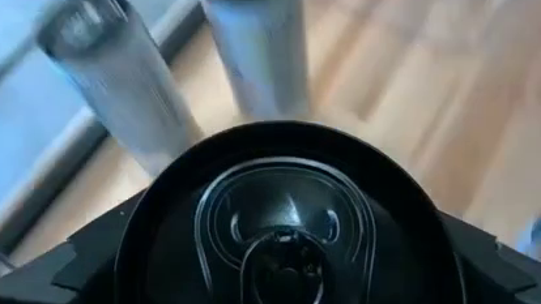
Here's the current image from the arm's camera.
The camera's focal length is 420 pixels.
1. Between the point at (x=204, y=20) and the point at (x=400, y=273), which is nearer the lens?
The nearer one is the point at (x=400, y=273).
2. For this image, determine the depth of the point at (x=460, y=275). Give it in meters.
Roughly 0.068m.
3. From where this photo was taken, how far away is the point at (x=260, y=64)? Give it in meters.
It's about 0.244m away.
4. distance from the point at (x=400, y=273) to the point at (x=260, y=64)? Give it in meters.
Roughly 0.188m.
